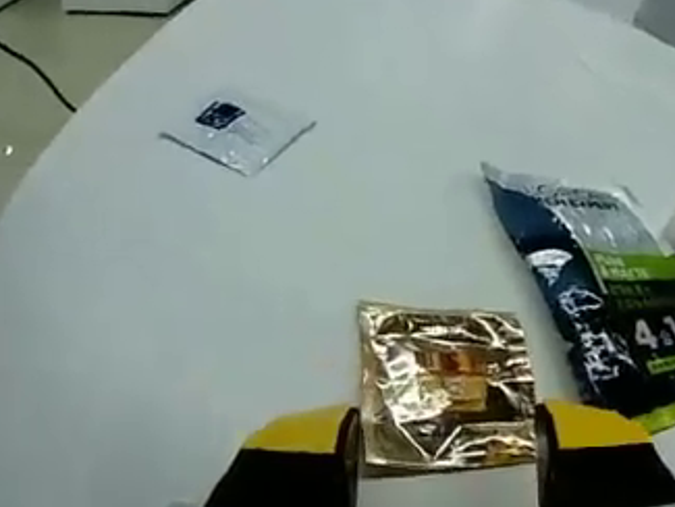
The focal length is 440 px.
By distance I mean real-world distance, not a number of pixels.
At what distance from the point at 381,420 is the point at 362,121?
0.171 meters

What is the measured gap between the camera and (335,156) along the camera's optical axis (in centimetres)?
21.6

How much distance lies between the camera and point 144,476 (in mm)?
106

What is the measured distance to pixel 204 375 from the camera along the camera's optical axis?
0.131 metres

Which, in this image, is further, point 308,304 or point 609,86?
point 609,86

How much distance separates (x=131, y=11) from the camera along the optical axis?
2.016 m

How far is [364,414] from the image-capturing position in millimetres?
129

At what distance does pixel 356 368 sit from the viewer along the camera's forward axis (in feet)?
0.459

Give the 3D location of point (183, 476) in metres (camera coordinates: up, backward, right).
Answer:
(-0.063, -0.108, -0.047)

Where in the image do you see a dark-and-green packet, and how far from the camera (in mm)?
(617, 302), 166 mm

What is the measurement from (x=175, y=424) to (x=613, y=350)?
16.2 cm

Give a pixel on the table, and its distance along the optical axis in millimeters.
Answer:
[379,98], 265 millimeters

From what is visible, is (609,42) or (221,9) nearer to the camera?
(221,9)

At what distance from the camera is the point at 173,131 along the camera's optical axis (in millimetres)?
211

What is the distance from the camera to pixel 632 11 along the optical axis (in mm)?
1963

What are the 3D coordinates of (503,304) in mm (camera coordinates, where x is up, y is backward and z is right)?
(-21, -165, 65)

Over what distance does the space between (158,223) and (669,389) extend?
0.220 meters

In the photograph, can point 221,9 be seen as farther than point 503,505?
Yes

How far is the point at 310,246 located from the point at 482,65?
0.269 m
